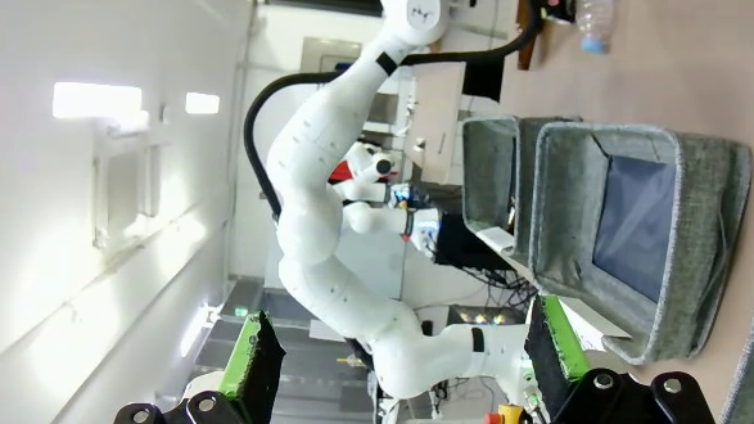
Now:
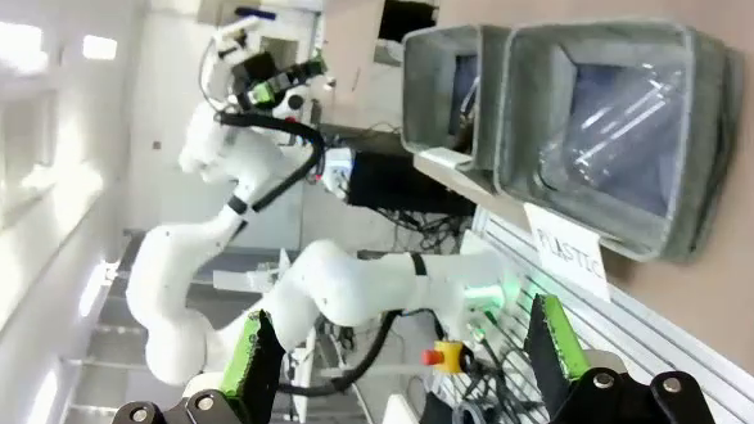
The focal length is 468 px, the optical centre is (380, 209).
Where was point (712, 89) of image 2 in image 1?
[708, 195]
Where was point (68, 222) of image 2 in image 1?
[171, 268]
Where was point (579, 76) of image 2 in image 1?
[610, 167]
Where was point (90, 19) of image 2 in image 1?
[189, 77]
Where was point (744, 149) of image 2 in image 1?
[746, 251]
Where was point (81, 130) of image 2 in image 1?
[185, 182]
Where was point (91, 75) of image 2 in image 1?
[195, 129]
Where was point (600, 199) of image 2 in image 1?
[623, 291]
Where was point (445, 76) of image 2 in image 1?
[503, 156]
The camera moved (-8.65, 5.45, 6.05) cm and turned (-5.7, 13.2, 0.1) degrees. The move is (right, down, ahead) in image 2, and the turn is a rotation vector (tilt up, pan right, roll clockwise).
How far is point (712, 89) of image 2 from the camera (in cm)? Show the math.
Same point in image 1: (708, 195)
Lens distortion: too large to triangulate
Depth by eye ~ 31.7 cm
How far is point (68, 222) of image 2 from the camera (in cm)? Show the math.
Same point in image 1: (171, 268)
Lens distortion: too large to triangulate
Depth by eye ~ 319.9 cm
